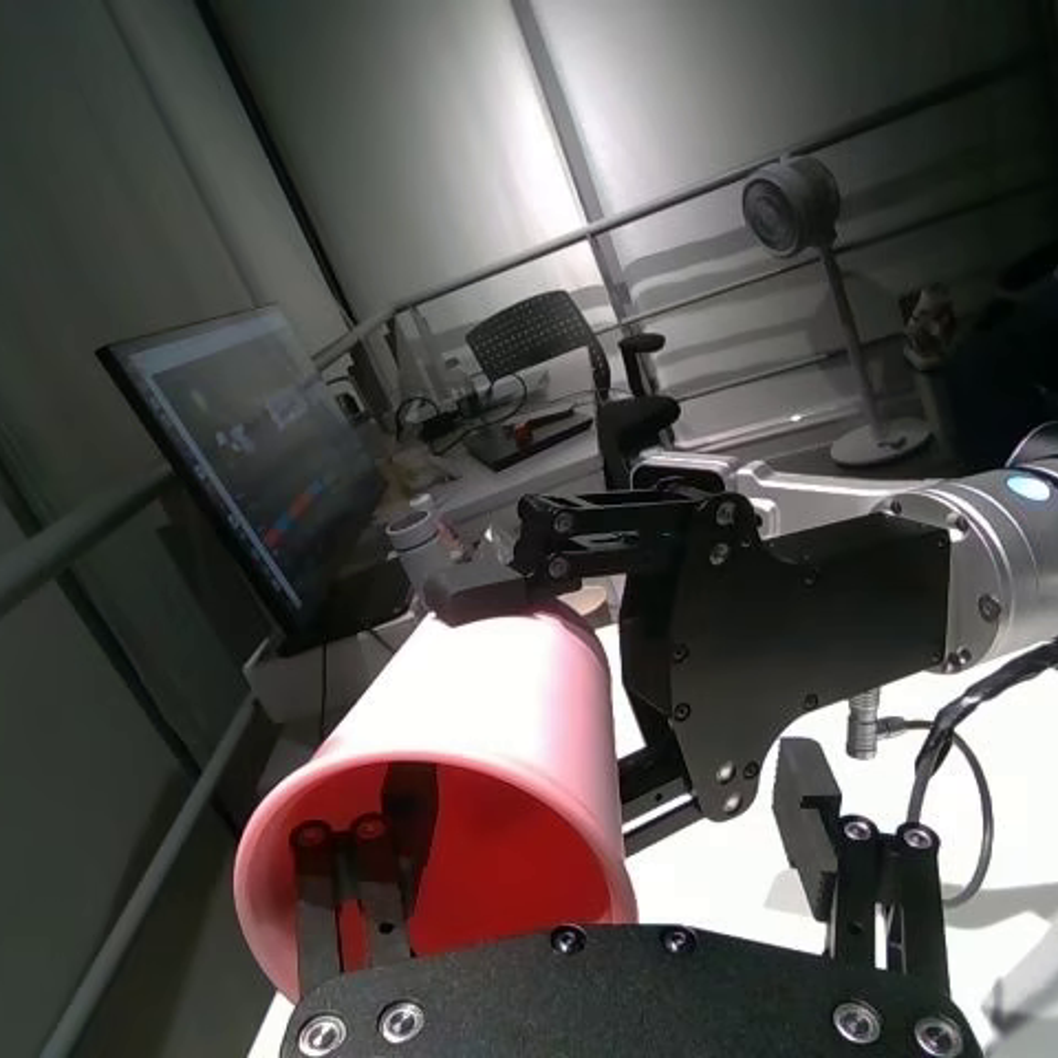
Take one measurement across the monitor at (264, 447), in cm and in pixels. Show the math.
Physical span ≈ 35.8 cm
Opposite edges: (186, 328), (340, 563)
Span in the image = √((340 − 186)² + (563 − 328)²) = 281 px
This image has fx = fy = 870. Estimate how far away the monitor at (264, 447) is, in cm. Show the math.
Depth = focal length × physical span ÷ span in the image = 870 × 35.8 ÷ 281 = 110.8 cm
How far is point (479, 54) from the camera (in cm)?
292.3
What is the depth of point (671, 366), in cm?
332.3
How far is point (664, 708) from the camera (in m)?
0.218
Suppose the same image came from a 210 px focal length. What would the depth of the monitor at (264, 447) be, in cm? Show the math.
Depth = focal length × physical span ÷ span in the image = 210 × 35.8 ÷ 281 = 26.8 cm
